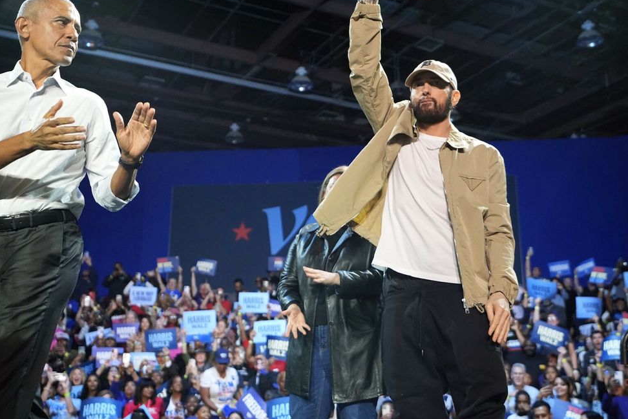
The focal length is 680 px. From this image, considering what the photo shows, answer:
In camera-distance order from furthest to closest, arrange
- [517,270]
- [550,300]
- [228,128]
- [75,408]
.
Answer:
[228,128] → [517,270] → [550,300] → [75,408]

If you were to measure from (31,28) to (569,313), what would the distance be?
7787 mm

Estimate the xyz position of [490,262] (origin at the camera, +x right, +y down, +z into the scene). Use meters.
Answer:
(0.57, 0.17, 2.16)

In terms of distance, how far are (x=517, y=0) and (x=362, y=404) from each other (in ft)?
27.3

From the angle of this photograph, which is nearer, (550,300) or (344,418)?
(344,418)

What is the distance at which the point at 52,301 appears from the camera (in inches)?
78.1

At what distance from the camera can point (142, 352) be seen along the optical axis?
282 inches

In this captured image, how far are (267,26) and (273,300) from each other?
4.43 metres

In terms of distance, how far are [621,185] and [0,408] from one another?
10625mm

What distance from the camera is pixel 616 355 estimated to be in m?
6.61

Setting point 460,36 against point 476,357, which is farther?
point 460,36

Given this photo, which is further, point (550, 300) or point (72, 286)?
point (550, 300)

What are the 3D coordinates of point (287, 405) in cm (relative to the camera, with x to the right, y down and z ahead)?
(-22, 160, 561)

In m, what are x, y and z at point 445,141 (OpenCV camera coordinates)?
(0.46, -0.24, 2.33)

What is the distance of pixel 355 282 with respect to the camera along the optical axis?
273cm

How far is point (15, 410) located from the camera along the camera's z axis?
6.21 feet

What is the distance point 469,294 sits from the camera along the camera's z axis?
207cm

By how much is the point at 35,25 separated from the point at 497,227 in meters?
1.59

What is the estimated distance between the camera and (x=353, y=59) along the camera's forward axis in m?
2.37

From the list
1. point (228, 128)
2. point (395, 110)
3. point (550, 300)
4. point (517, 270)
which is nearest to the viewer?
point (395, 110)

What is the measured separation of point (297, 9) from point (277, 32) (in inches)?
30.9

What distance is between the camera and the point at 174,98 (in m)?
12.5

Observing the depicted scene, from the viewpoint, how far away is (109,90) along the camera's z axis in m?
12.2
